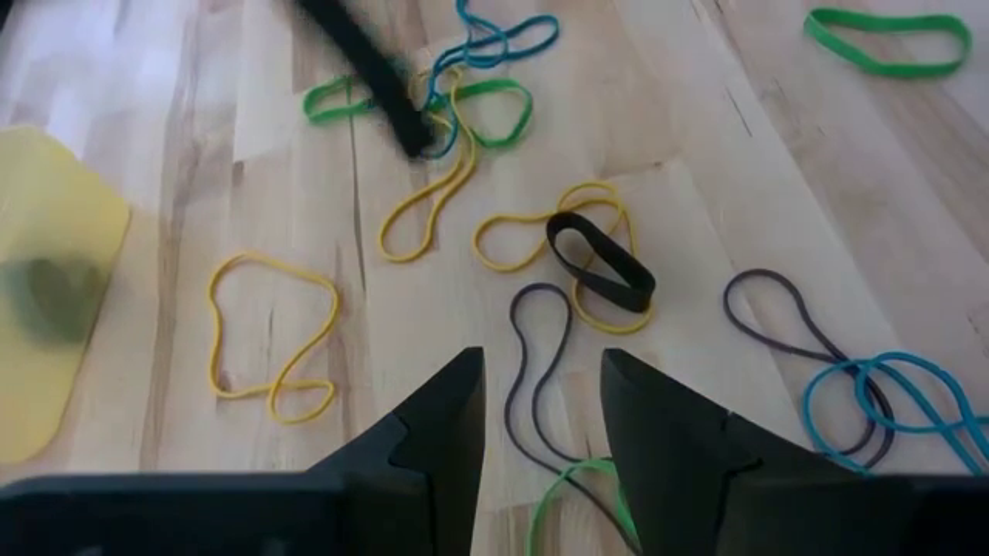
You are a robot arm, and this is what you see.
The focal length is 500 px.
* **end effector tip to the yellow bin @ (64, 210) distance:** 0.323 meters.
* **fingertip approach distance the black strip @ (629, 295):** 0.101 meters.
* **lateral gap from the gripper to the black strip @ (629, 295):** Right 0.045 meters.
